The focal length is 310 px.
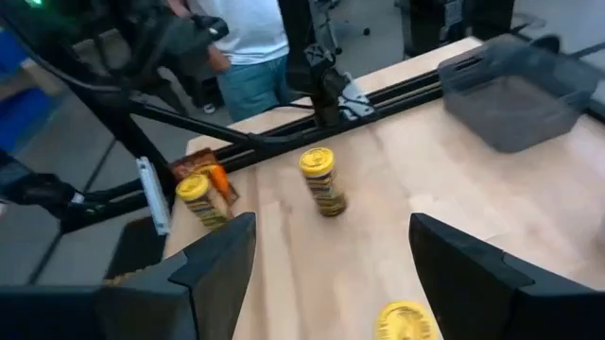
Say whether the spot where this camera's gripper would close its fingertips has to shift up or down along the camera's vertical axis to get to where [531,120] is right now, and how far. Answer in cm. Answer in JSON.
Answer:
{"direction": "up", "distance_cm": 8.8}

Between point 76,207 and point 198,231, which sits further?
point 76,207

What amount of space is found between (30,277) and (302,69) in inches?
95.81

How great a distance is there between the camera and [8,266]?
2110 mm

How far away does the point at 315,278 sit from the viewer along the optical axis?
417 mm

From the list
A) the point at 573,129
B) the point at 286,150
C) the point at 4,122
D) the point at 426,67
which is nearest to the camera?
the point at 573,129

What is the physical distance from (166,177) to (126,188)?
135 millimetres

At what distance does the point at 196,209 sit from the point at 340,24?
132.49 inches

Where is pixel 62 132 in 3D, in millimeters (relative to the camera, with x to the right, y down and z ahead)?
(-2758, -438, 3458)

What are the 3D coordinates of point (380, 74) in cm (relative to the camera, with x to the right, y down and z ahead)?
(18.4, -23.2, 73.1)

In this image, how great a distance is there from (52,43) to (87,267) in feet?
6.68

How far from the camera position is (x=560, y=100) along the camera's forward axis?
1.311 ft

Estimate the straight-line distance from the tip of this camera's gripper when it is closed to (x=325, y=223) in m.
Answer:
0.37

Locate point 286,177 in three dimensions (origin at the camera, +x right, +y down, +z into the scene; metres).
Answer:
(-0.032, 0.012, 0.582)

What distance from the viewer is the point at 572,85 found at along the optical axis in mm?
437

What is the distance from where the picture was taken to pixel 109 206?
672 mm

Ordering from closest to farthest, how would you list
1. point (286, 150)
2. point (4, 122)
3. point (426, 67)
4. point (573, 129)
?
1. point (573, 129)
2. point (286, 150)
3. point (426, 67)
4. point (4, 122)

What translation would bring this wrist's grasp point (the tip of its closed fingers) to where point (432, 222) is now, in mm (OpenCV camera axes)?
(29, -3, -15)

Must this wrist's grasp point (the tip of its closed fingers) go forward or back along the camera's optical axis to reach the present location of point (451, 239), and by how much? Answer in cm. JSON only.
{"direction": "back", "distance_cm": 2.8}

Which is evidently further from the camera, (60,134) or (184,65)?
(60,134)

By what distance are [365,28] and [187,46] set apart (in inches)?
122.88

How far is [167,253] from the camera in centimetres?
53.5

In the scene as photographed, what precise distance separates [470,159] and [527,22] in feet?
8.32

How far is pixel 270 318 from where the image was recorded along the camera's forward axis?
0.40 m

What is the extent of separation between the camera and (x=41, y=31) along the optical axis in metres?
0.28

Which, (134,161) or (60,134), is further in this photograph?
(60,134)

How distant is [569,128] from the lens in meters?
0.45
